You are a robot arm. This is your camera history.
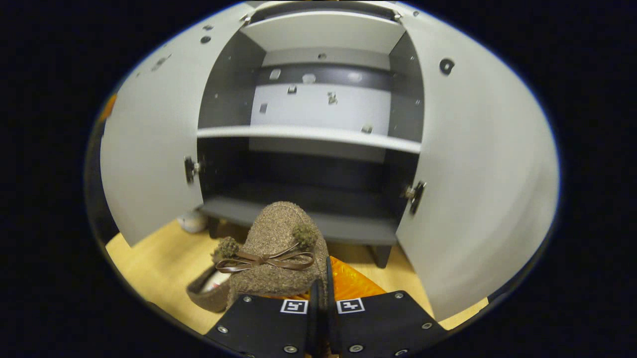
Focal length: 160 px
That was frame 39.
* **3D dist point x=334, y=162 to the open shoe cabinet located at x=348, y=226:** 24.4 centimeters
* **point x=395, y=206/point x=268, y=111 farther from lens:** point x=268, y=111
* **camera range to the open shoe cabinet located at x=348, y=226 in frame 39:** 31.7 centimeters
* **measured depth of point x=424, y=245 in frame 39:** 18.9 centimeters
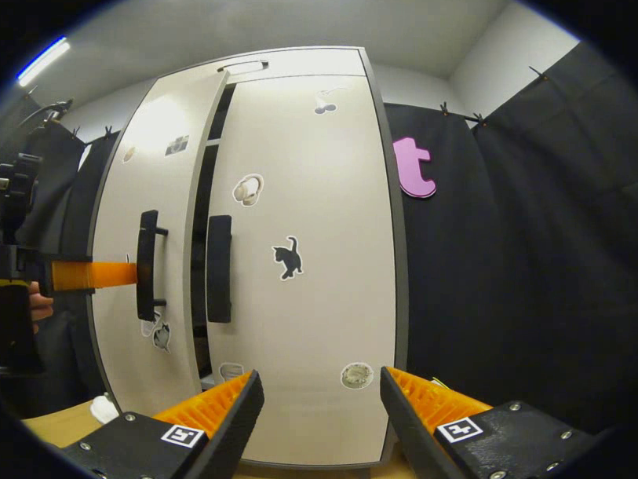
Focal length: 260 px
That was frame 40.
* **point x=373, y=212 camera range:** 31.6 centimeters
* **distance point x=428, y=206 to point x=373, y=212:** 55.6 centimeters
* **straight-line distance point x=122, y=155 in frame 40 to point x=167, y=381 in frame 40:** 42.5 centimeters
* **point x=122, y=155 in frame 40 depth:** 32.6 centimeters
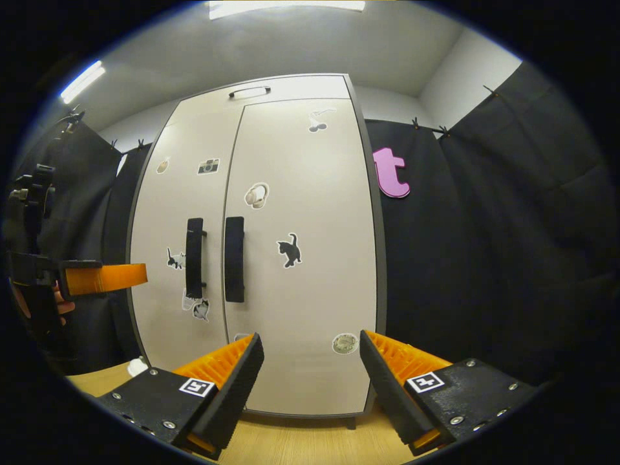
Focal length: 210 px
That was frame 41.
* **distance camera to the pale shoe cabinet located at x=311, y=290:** 29.9 centimeters
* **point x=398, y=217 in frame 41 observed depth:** 76.7 centimeters
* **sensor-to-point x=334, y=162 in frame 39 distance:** 48.6 centimeters
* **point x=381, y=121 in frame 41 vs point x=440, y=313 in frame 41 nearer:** point x=440, y=313 in frame 41
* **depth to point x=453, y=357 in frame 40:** 63.2 centimeters
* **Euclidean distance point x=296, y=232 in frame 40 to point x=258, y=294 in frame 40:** 9.8 centimeters
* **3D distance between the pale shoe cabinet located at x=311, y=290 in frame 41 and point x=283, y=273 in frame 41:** 5.3 centimeters
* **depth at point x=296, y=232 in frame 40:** 31.2 centimeters
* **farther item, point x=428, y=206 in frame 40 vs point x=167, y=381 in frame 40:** point x=428, y=206 in frame 40
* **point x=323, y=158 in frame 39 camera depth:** 48.6 centimeters
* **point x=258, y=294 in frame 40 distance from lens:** 29.5 centimeters
